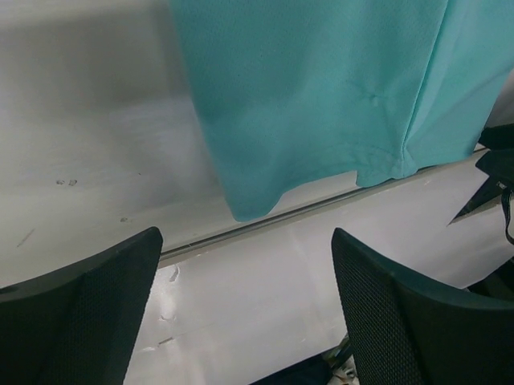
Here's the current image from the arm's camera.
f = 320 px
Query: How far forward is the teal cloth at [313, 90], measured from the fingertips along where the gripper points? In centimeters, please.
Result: Approximately 5.8 cm
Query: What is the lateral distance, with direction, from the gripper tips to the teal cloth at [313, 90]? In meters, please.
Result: Right 0.034 m
